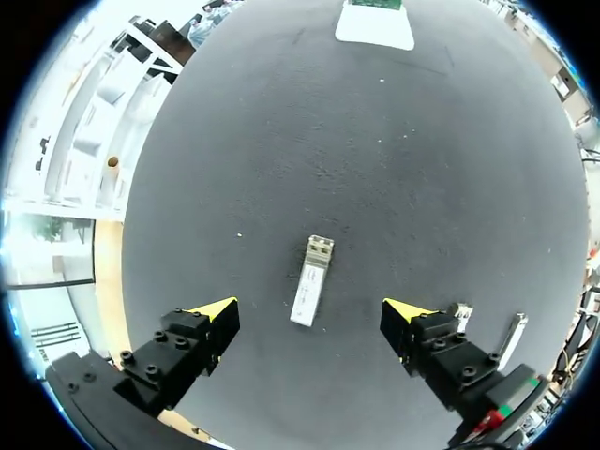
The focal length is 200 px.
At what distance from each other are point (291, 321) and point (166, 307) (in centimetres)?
13.6

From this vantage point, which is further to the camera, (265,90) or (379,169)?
(265,90)

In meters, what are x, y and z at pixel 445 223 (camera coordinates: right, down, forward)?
(0.091, -0.004, 0.109)

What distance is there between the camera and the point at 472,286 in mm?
101

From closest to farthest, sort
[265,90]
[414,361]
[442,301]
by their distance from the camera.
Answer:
[414,361] < [442,301] < [265,90]

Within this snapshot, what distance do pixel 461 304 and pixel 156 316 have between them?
0.938 ft

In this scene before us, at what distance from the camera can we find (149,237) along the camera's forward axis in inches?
6.25

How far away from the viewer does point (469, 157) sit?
0.105 metres

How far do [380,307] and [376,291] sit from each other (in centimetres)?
1.2

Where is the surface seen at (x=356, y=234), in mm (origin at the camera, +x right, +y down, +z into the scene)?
(30, 3, 121)

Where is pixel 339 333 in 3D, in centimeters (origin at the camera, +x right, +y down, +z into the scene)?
(2.1, 7.0, 11.9)

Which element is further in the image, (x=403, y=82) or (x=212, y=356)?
(x=403, y=82)

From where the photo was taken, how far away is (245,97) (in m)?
0.144

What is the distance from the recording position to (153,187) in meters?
0.162

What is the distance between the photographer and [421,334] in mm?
61

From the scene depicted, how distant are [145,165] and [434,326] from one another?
295 millimetres

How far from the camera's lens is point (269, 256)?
0.131 meters

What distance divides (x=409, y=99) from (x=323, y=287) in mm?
156

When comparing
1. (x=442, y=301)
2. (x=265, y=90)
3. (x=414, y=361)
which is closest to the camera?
(x=414, y=361)

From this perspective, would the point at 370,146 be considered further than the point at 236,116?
No

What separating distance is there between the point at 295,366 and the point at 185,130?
24.0 cm

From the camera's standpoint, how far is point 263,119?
0.138 meters

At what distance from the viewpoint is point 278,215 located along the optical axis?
0.430ft
